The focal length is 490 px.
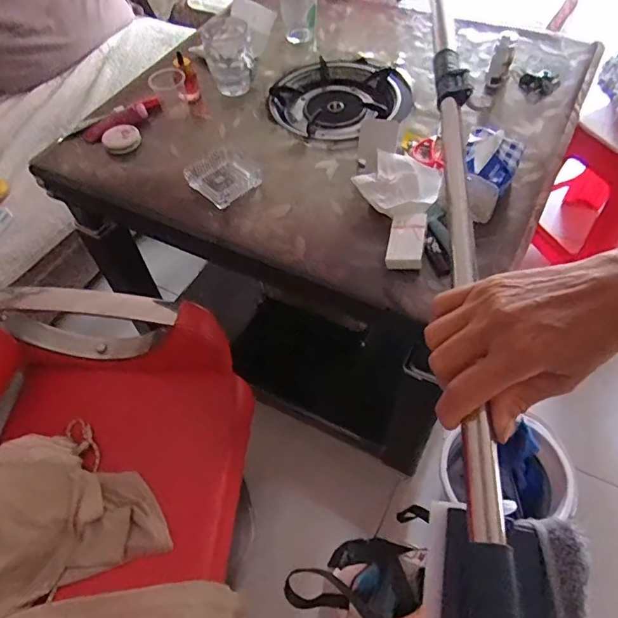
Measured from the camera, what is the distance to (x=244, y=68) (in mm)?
972

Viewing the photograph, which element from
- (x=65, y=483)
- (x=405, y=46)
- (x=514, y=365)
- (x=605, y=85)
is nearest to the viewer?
(x=514, y=365)

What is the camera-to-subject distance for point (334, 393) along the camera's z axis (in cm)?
129.1

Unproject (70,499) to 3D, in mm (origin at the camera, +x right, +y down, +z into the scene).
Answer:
(-412, 329, 839)

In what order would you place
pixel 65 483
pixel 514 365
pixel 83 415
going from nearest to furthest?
pixel 514 365, pixel 65 483, pixel 83 415

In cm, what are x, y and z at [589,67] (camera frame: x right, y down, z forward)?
(59.6, -51.2, 103.3)

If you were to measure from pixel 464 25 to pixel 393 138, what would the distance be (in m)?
0.490

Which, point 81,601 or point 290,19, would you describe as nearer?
point 81,601

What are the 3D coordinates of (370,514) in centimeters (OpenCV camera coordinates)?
(15.4, 51.7, 122.2)

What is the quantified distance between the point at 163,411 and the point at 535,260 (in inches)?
47.75

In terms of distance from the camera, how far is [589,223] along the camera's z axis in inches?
73.05

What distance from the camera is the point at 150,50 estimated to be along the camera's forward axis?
5.802 feet

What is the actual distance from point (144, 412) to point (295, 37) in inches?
35.36

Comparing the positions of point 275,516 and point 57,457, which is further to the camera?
point 275,516

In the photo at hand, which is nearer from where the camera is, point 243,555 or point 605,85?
point 243,555

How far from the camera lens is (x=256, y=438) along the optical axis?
51.55 inches

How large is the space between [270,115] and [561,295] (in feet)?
2.775

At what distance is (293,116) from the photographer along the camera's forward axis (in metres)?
1.047

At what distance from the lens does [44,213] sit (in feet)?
4.241

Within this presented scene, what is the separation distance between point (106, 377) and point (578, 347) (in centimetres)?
92.8

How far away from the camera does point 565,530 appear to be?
27.0 centimetres

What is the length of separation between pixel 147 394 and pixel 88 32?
1392 mm

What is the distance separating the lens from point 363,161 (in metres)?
0.886
